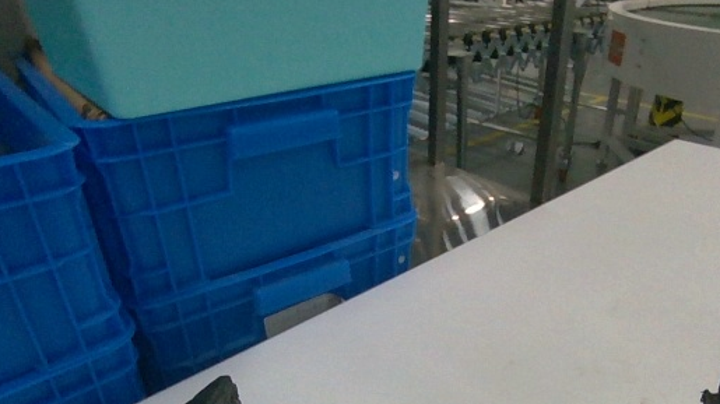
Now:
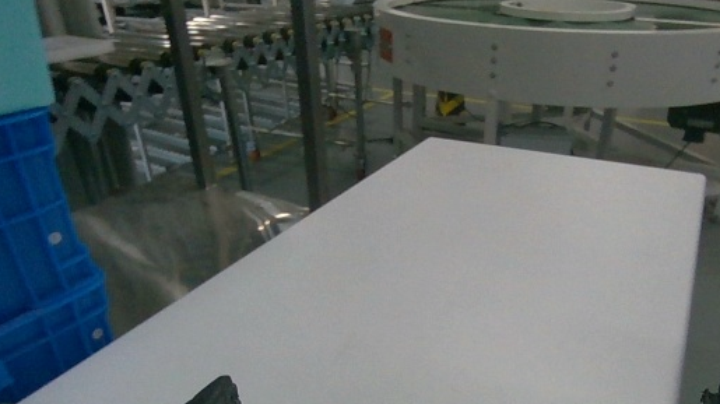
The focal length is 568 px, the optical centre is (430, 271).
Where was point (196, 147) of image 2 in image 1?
[434, 126]
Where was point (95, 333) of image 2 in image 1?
[400, 259]
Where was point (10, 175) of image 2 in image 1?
[383, 120]
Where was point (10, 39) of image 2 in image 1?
[409, 16]
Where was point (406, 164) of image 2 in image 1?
[653, 160]
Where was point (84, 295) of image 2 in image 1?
[402, 225]
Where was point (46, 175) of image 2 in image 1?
[403, 124]
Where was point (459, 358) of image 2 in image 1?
out of view
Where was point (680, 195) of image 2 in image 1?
out of view
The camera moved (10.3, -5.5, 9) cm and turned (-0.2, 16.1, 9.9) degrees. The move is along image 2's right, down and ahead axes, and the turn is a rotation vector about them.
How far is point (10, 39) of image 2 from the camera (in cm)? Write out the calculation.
In image 1: (409, 16)
Lens distortion: small
With the camera's turn undone = (409, 16) rotated by (0.2, -16.1, -9.9) degrees = (196, 20)
Shift in x = 196 - 10 = 186 px
Pixels from centre = 196 - 430 = -234 px
Depth = (focal length * move right - pixels from centre * move ahead) / shift = (568 * 10.3 - (-234) * 9) / 186 = (5850.4 - (-2106)) / 186 = 7956.4 / 186 = 42.8 cm
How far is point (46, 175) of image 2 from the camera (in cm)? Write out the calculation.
In image 1: (403, 124)
Lens distortion: small
With the camera's turn undone = (403, 124) rotated by (0.2, -16.1, -9.9) degrees = (210, 134)
Shift in x = 210 - 46 = 164 px
Pixels from centre = 210 - 430 = -220 px
Depth = (focal length * move right - pixels from centre * move ahead) / shift = (568 * 10.3 - (-220) * 9) / 164 = (5850.4 - (-1980)) / 164 = 7830.4 / 164 = 47.7 cm
